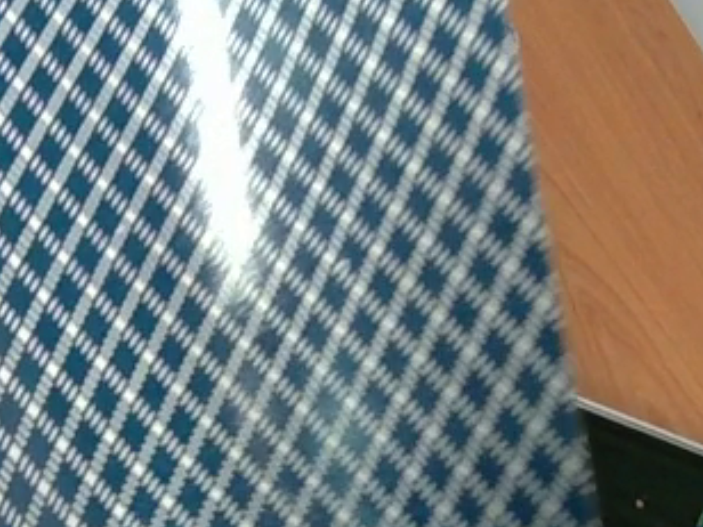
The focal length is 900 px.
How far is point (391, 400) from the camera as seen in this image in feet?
0.25

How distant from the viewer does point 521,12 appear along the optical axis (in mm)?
553

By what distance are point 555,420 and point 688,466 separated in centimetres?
39.3

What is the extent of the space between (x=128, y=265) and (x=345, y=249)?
0.063 feet

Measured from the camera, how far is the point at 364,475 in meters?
0.08

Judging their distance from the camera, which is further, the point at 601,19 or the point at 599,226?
the point at 601,19

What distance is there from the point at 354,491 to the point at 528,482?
14 millimetres

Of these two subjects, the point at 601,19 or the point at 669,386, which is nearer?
the point at 669,386

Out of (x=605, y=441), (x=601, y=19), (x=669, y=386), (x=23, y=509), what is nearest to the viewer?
(x=23, y=509)

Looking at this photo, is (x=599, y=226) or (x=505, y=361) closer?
(x=505, y=361)

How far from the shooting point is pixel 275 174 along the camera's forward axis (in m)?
0.08

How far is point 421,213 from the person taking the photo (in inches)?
3.23

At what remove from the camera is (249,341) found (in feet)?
0.25

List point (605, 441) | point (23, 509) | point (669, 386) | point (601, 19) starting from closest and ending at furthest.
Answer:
point (23, 509), point (605, 441), point (669, 386), point (601, 19)

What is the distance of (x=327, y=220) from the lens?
8.1 cm

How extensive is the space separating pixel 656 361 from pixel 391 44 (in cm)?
43.5

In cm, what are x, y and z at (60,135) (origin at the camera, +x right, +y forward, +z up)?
(-2.5, 7.4, 1.1)

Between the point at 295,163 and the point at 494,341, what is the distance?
2.3cm

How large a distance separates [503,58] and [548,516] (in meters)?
0.04

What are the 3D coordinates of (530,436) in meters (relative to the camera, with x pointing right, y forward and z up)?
(0.014, 0.076, -0.014)

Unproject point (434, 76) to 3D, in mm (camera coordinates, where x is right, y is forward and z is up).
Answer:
(8, 84, 17)

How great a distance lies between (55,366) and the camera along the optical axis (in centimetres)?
7.0

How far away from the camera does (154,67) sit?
7.8 cm
